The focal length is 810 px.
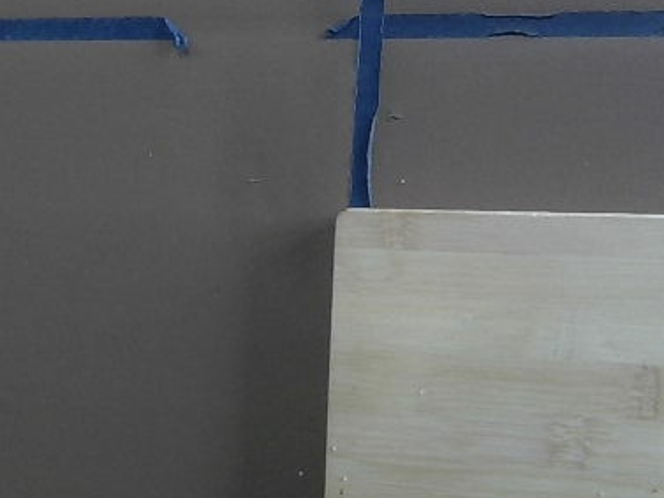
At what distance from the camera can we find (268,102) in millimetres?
341

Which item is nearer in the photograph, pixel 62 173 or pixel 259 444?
pixel 259 444

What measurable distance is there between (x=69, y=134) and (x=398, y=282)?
16.2 cm

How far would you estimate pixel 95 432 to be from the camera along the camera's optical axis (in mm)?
355

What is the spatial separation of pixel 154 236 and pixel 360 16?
0.416 ft

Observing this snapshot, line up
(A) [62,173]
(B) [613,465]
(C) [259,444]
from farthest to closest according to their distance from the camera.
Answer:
(A) [62,173]
(C) [259,444]
(B) [613,465]

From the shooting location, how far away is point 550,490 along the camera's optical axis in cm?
29.4

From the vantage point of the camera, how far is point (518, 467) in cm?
29.7

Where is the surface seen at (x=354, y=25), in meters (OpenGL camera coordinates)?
(0.009, 0.093, -0.333)

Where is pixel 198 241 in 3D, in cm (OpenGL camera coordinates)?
(-5.6, 0.3, -34.7)

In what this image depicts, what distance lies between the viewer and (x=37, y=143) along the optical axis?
366mm

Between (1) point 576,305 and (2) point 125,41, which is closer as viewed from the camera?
(1) point 576,305

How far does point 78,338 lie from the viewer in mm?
358

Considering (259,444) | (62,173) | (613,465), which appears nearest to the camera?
(613,465)

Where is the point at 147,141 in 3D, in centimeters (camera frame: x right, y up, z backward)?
(-7.9, 4.6, -35.4)

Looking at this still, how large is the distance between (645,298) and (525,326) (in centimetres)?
4.4

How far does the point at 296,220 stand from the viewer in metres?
0.336

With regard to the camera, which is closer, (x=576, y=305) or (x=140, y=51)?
(x=576, y=305)

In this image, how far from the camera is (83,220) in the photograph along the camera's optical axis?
35.9 cm

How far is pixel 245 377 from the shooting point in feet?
1.114

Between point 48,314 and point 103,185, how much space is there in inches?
2.35

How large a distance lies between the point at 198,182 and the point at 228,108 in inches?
1.33

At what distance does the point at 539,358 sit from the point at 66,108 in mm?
227
